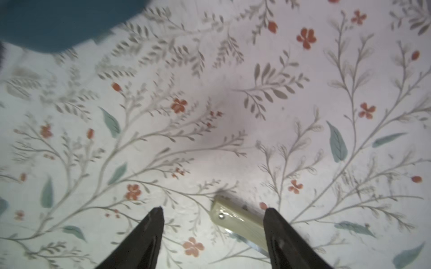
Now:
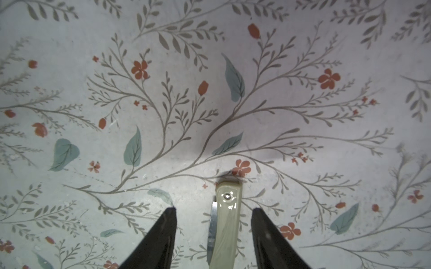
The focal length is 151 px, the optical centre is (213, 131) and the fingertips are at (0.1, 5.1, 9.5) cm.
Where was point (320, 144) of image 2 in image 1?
[190, 157]
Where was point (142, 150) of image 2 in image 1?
[54, 193]
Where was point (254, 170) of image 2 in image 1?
[144, 191]
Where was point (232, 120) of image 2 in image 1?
[116, 152]
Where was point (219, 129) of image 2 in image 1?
[109, 162]
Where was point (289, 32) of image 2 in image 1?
[140, 81]
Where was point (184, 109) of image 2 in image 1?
[80, 152]
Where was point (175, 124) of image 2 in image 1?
[75, 165]
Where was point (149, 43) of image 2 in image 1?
[49, 111]
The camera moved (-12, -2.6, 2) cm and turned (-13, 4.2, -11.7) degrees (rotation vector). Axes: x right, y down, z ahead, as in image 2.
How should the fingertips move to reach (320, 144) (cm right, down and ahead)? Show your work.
Same point in image 1: (190, 157)
Lens distortion: small
Corrected for the turn = (190, 157) rotated by (13, -4.2, 11.7) degrees = (177, 116)
Shift in x = 177 - 320 = -143 px
Pixels from centre = 177 - 213 = -36 px
Depth = (focal length * move right - pixels from centre * move ahead) / shift = (151 * (-12) - (-36) * 2) / (-143) = (-1812 - (-72)) / (-143) = -1740 / (-143) = 12.2 cm
Right of the camera = (x - centre x) * depth / focal length = (320 - 213) * 12.2 / 151 = 8.6 cm
Down from the camera = (y - centre y) * depth / focal length = (144 - 131) * 12.2 / 151 = 1.1 cm
Offset = (right, down, depth) - fingertips = (8.6, 1.1, 12.2) - (0.1, 5.1, 9.5) = (8.5, -4.0, 2.7) cm
If I closed now, would that point be between the fingertips? no
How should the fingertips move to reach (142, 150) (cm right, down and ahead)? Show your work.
Same point in image 1: (54, 193)
Lens distortion: small
Corrected for the turn = (54, 193) rotated by (13, -4.2, 11.7) degrees = (30, 124)
Shift in x = 30 - 142 = -112 px
Pixels from centre = 30 - 213 = -183 px
Depth = (focal length * move right - pixels from centre * move ahead) / shift = (151 * (-12) - (-183) * 2) / (-112) = (-1812 - (-366)) / (-112) = -1446 / (-112) = 12.9 cm
Right of the camera = (x - centre x) * depth / focal length = (142 - 213) * 12.9 / 151 = -6.1 cm
Down from the camera = (y - centre y) * depth / focal length = (150 - 131) * 12.9 / 151 = 1.6 cm
Offset = (right, down, depth) - fingertips = (-6.1, 1.6, 12.9) - (0.1, 5.1, 9.5) = (-6.2, -3.5, 3.4) cm
If I closed now, would that point be between the fingertips? no
